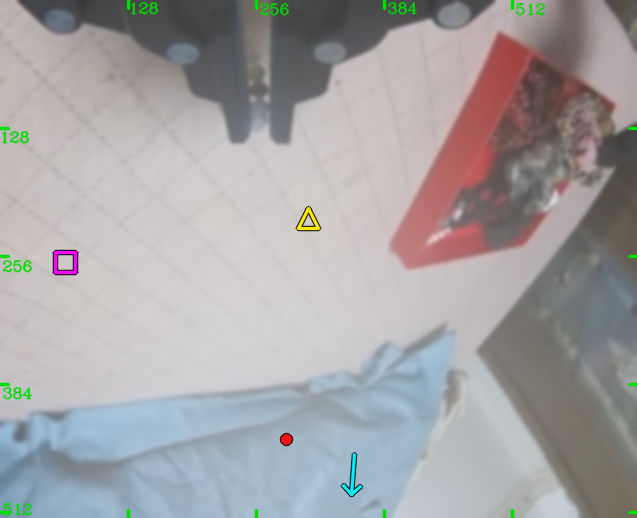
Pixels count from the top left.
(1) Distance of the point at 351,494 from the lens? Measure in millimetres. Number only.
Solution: 677
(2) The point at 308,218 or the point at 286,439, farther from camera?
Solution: point at 286,439
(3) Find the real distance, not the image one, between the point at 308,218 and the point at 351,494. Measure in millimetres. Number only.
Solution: 611
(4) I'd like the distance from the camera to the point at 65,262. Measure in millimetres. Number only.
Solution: 234
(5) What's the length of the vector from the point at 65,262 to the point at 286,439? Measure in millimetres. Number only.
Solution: 432
